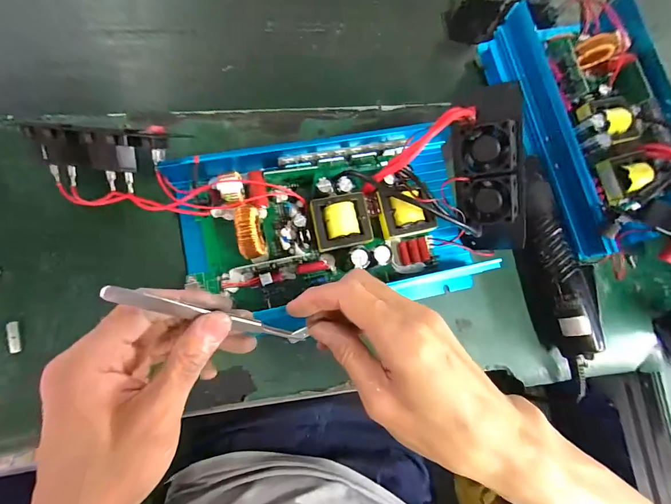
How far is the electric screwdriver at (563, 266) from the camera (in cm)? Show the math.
Edge pixels: (526, 159), (585, 396)
Real size across the line of sight ≈ 24.0 cm
Size in pixels = √((585 - 526)² + (396 - 159)²) = 244 px
Focal length ≈ 320 px
Distance from the camera = focal length · real size / size in pixels = 320 · 24.0 / 244 = 31.5 cm
